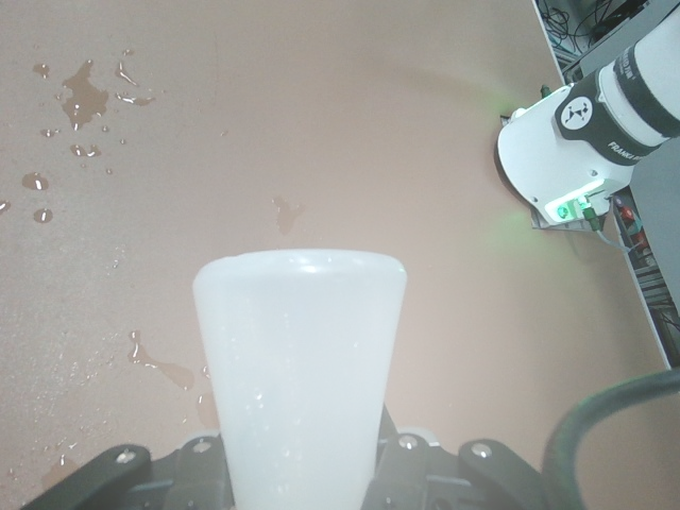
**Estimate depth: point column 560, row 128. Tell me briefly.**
Depth: 49.3 centimeters.

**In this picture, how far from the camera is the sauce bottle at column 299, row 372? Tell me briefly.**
Roughly 11.4 centimeters from the viewpoint.

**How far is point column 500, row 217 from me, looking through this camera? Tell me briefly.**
54.5 centimeters from the camera.

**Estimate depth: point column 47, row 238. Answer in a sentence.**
It's 30.6 centimeters away.

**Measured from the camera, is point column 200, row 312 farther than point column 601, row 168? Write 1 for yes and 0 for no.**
0

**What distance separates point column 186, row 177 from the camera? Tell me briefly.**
Around 37.0 centimeters.

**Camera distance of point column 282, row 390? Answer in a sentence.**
I'd estimate 11.4 centimeters.

